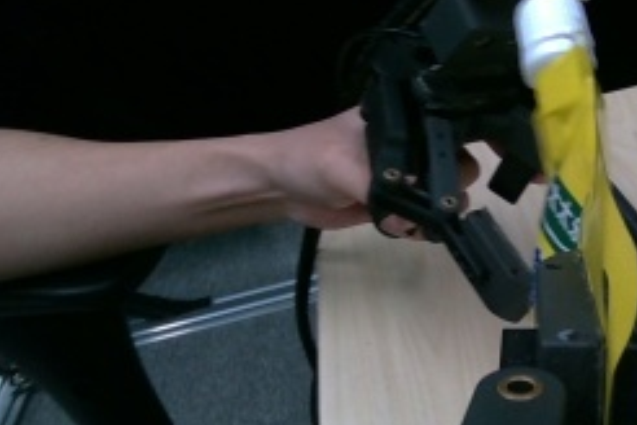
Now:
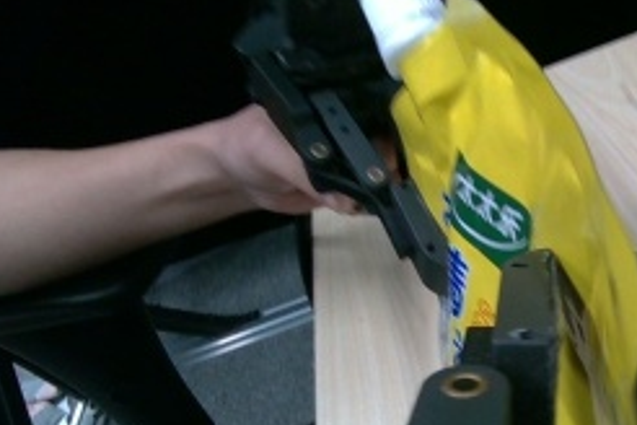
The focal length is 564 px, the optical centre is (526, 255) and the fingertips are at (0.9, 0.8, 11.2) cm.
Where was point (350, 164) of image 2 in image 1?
[430, 189]
